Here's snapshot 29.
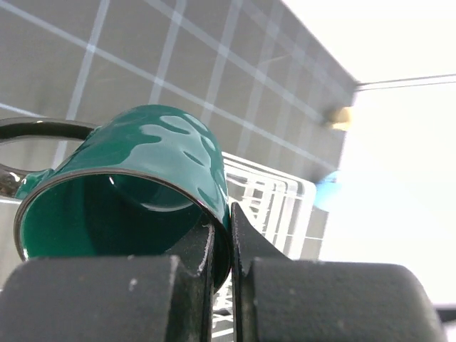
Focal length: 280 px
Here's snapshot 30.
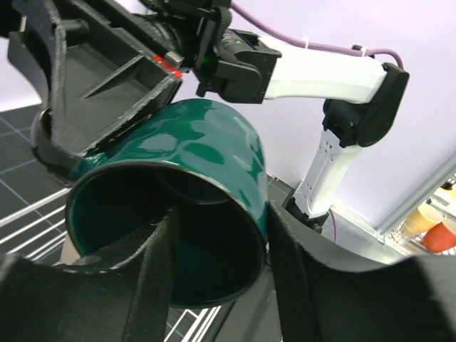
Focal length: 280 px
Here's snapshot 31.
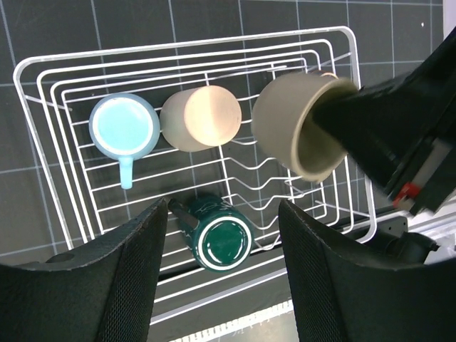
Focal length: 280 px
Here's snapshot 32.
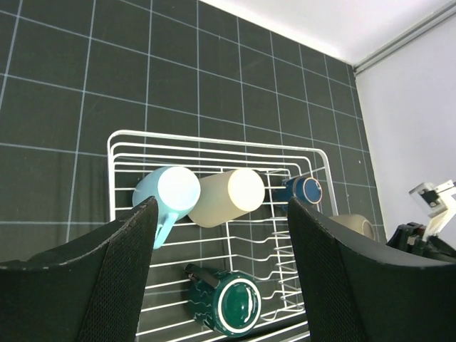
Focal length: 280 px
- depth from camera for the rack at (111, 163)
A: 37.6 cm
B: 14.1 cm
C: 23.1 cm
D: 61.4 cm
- A
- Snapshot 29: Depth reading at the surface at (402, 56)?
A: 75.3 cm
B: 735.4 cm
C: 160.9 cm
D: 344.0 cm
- A
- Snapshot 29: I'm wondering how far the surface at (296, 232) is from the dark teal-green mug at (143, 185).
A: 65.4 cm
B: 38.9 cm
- A
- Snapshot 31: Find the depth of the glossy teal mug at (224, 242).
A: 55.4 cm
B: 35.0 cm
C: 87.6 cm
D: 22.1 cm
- B
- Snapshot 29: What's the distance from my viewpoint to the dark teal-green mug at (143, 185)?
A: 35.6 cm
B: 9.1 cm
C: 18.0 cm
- C
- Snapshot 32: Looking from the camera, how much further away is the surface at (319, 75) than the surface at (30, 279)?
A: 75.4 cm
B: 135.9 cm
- A
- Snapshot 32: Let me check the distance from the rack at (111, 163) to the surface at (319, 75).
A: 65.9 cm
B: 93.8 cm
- A
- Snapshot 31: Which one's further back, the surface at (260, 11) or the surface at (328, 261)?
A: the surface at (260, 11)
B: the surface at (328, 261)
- A
